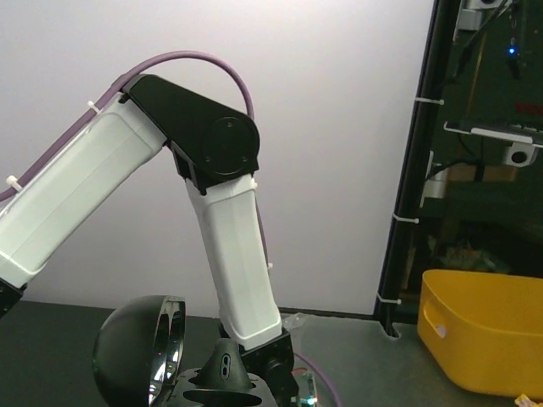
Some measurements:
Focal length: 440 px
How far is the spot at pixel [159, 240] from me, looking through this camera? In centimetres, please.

The spot at pixel [159, 240] sits about 80.0 centimetres away.

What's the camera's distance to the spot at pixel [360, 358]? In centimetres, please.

The spot at pixel [360, 358] sits about 73.4 centimetres away.

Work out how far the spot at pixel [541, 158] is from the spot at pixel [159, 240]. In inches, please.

Estimated: 28.6 inches.

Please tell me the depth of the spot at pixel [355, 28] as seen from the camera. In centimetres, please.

Estimated at 73.7 centimetres.

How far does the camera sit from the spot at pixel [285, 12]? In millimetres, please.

It's about 720 millimetres away.

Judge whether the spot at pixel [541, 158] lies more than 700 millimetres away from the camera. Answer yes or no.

yes

